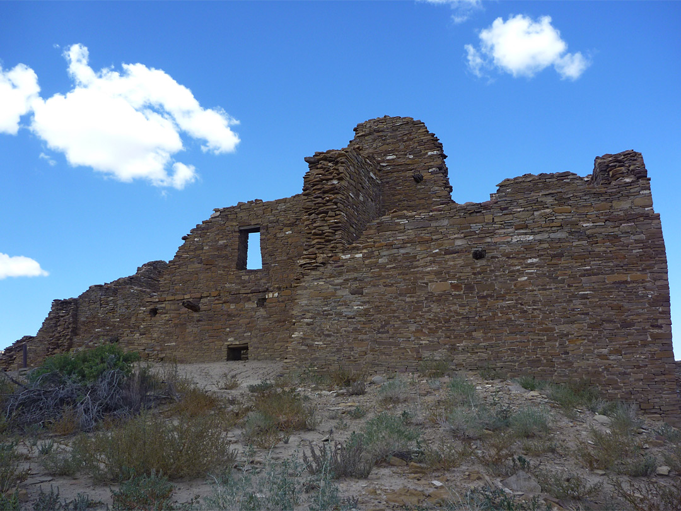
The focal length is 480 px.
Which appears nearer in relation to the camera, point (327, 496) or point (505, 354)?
point (327, 496)

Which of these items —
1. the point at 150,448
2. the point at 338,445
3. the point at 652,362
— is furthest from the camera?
the point at 652,362

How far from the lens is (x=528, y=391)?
334 inches

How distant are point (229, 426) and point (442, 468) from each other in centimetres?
312

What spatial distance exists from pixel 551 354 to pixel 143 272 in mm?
16390

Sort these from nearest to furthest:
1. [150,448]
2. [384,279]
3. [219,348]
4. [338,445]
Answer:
[150,448] < [338,445] < [384,279] < [219,348]

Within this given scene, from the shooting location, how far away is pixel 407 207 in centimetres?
1430

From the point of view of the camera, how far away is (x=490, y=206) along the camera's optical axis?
34.0 feet

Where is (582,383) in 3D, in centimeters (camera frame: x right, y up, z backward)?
(434, -230, -870)

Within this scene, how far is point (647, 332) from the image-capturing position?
882 centimetres

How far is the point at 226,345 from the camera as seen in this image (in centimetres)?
1397

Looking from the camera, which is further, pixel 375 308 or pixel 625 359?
pixel 375 308

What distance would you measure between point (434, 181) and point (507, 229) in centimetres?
476

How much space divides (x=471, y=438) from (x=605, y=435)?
6.26 feet

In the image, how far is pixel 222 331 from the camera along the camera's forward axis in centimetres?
1414

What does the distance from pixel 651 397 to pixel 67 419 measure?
31.5 feet

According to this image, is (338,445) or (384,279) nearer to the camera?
(338,445)

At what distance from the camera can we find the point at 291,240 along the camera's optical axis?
48.1ft

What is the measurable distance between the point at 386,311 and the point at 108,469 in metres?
6.33

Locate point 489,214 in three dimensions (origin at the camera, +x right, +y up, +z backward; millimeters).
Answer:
(3163, 863, -10281)

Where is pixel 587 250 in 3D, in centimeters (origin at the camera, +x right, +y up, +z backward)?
(483, 10, -948)

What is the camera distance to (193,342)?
1430 centimetres

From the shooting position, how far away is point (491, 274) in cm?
990
